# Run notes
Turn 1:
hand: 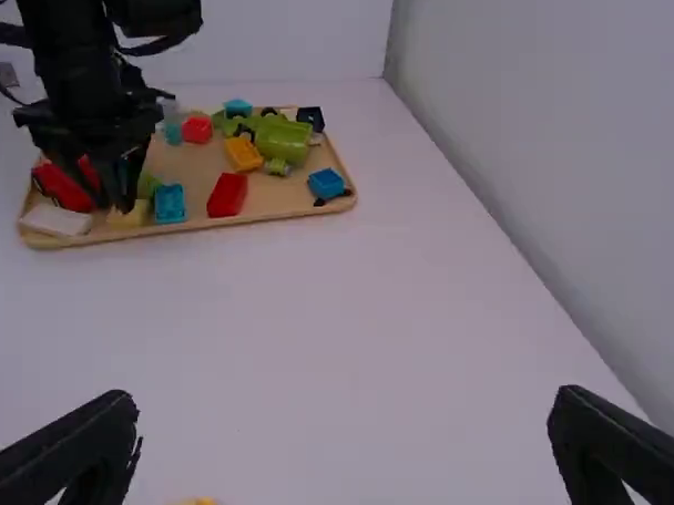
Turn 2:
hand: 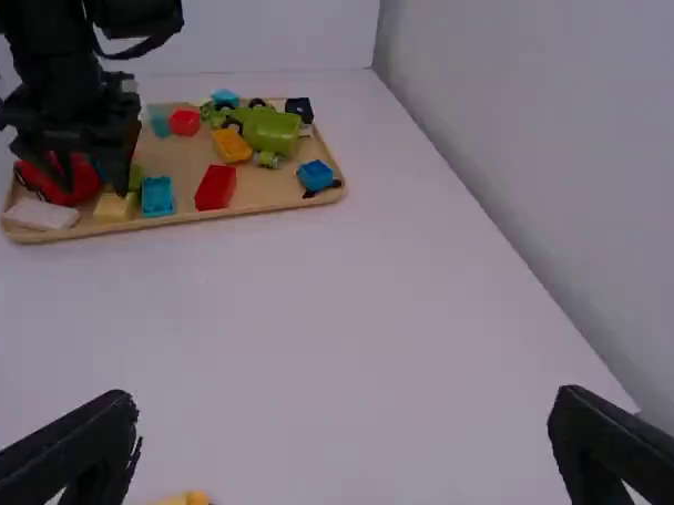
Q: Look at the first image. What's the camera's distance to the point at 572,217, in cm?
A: 46.7
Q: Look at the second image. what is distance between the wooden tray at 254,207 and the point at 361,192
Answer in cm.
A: 14.0
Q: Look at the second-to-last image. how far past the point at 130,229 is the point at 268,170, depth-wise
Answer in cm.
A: 9.9
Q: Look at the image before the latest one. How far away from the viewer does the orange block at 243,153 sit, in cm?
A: 57.2
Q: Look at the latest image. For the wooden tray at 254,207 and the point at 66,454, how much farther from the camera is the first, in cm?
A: 43.1
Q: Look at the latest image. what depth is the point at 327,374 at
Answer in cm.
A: 37.3
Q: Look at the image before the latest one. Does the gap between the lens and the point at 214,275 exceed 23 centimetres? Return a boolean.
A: true
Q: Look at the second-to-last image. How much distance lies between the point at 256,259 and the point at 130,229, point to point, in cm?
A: 14.0
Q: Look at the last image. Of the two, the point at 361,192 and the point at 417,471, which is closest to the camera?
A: point at 417,471
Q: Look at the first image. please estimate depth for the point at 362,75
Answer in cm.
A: 84.3
